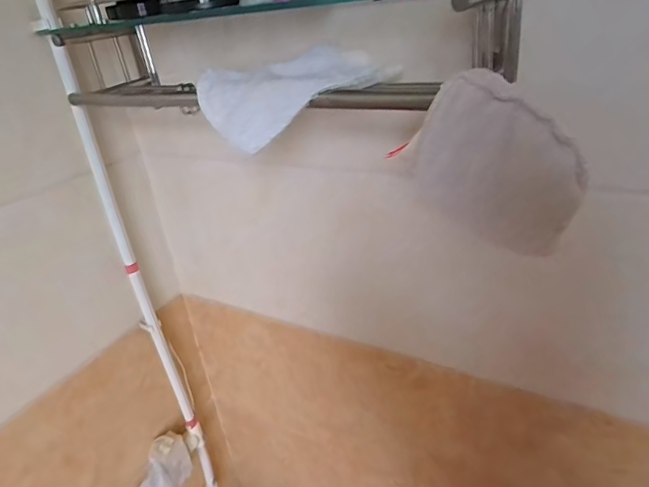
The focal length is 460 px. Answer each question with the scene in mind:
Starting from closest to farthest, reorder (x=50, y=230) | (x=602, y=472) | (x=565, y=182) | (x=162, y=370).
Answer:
(x=565, y=182) → (x=602, y=472) → (x=50, y=230) → (x=162, y=370)

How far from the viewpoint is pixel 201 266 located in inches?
36.50

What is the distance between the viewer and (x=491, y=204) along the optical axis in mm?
414

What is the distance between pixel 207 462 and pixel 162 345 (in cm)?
37.4

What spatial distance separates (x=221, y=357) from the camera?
105.2cm

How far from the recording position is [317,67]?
1.769 feet

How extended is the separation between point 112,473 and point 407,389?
2.009 ft

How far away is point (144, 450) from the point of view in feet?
3.165

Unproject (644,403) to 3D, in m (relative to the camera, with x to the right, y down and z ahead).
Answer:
(0.389, 0.195, 0.560)

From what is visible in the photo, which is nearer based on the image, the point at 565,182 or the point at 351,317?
the point at 565,182

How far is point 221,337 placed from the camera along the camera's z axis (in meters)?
1.019

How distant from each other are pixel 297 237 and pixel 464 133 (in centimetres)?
40.7

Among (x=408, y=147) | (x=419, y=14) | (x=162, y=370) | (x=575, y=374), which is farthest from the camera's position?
(x=162, y=370)

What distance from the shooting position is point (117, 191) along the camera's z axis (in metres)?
0.899

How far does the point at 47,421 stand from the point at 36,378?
0.273 feet

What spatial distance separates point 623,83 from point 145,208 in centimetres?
80.2

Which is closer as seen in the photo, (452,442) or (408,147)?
(408,147)

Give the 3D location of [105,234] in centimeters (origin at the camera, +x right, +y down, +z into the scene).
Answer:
(-38.0, -1.6, 79.6)

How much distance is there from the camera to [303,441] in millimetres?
1003

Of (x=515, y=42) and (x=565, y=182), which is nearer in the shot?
(x=565, y=182)

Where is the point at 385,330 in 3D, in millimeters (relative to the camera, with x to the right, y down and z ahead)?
(97, 139, 732)

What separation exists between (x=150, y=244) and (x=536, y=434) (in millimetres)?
776

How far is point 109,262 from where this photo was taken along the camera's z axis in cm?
81.4
